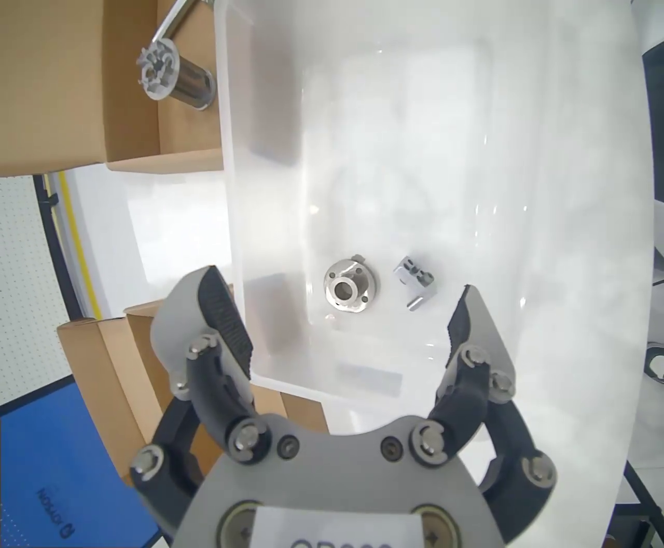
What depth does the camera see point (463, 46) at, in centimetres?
Around 18.2 centimetres.

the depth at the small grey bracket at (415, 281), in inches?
Around 9.0 inches.

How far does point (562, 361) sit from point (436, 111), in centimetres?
Around 24.1 centimetres.

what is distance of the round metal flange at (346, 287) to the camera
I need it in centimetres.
Around 25.7 centimetres.

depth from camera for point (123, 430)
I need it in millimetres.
Around 432 millimetres.

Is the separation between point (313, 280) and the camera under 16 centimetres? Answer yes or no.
No.

